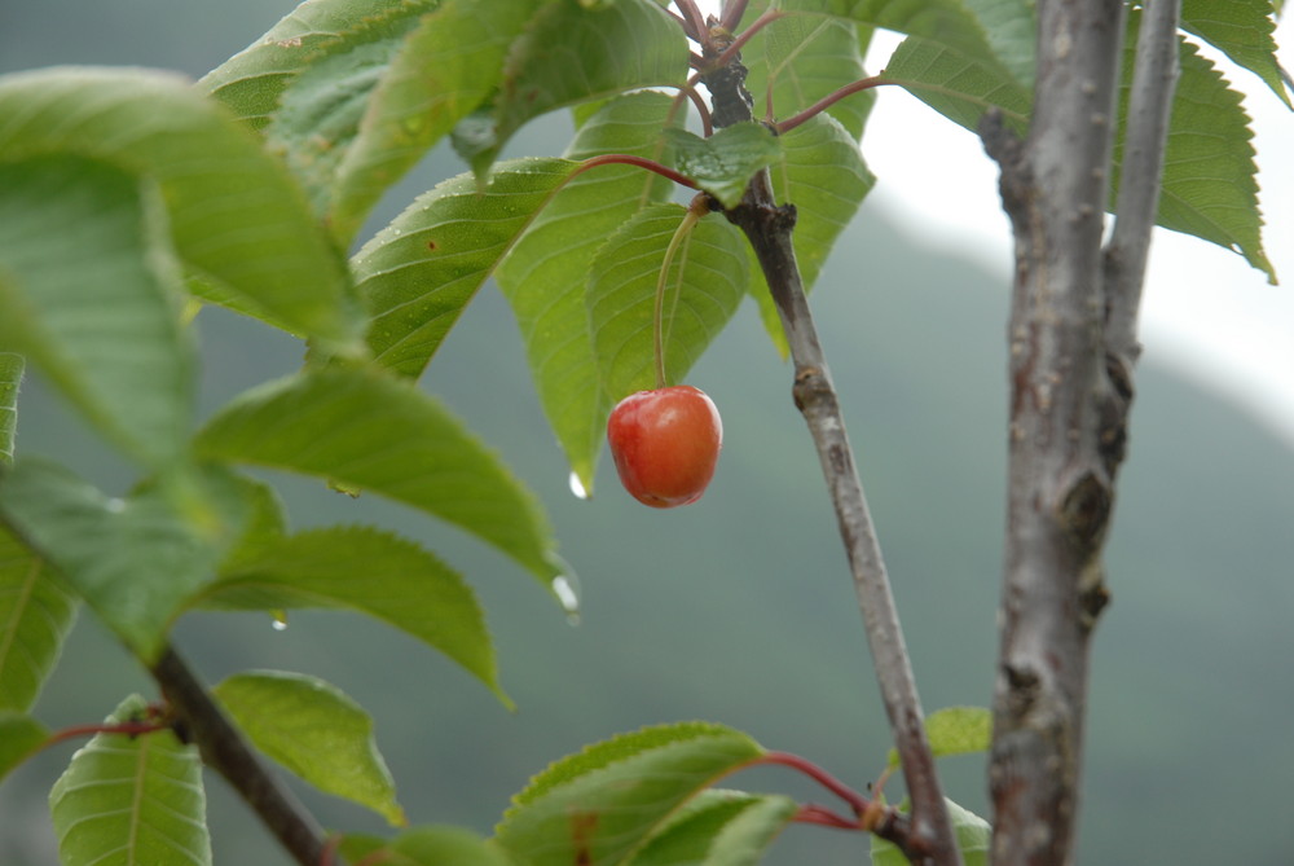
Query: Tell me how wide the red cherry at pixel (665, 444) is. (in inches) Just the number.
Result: 0.8
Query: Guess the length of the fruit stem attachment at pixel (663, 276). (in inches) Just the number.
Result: 1.3
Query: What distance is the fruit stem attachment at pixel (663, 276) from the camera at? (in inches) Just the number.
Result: 12.9
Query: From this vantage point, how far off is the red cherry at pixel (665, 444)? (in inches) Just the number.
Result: 13.2
